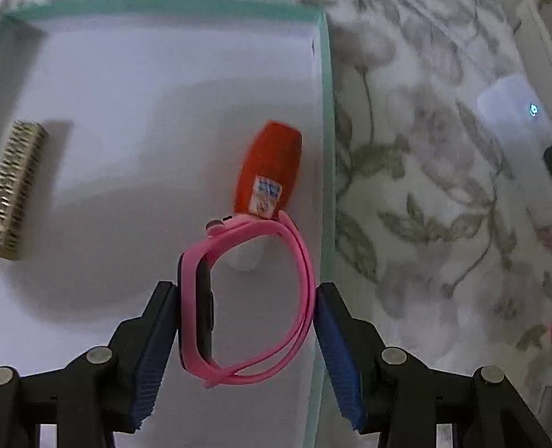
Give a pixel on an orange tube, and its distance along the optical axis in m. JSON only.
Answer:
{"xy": [270, 164], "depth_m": 0.165}

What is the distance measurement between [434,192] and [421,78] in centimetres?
8.7

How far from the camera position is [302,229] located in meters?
0.179

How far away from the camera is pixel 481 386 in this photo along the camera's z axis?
68 millimetres

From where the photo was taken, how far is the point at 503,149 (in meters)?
0.218

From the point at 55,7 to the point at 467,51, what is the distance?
0.322 metres

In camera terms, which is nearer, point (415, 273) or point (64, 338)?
point (64, 338)

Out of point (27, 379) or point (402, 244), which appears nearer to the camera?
point (27, 379)

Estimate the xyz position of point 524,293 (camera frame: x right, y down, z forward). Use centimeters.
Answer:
(18.0, 5.3, 19.8)

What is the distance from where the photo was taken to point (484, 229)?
7.94 inches

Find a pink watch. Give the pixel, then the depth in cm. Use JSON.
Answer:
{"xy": [248, 304], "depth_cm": 16.9}

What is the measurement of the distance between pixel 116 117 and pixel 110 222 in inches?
2.48

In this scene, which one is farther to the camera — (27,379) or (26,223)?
(26,223)

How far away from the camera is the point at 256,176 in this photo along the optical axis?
0.163 meters

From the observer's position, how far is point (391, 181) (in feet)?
0.648

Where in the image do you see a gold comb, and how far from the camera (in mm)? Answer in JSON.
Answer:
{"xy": [12, 192], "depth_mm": 146}

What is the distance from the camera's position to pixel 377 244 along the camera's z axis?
188 mm

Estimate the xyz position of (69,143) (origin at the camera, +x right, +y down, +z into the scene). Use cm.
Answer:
(-11.9, -4.6, 17.1)

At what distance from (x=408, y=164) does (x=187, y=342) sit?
16.4 cm

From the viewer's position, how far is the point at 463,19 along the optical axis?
246 millimetres
